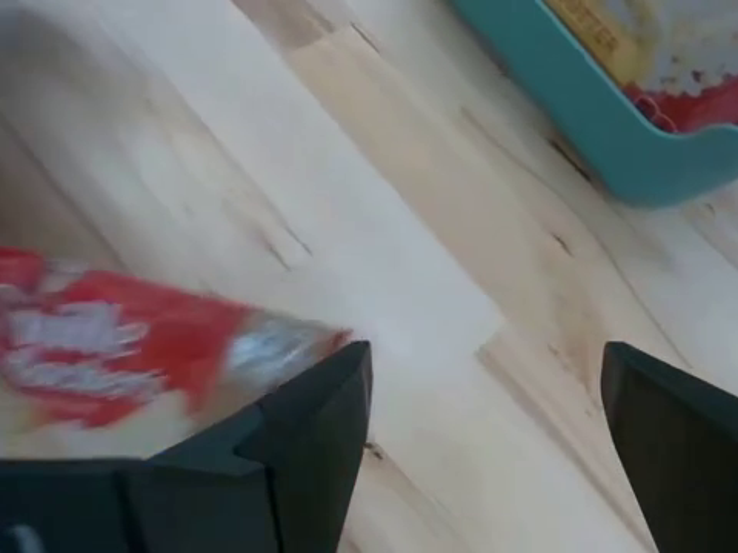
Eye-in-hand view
The left-right offset of the bag at x=85, y=361 with respect to the end effector is 12.7 cm to the left.
From the current fingertip position, the teal basket at x=683, y=154 is reached by moving 8.2 cm to the right, 3.4 cm up and 10.2 cm forward.
In the gripper's forward direction, the gap from the tips to the bag at x=85, y=361 measures 4.5 cm.
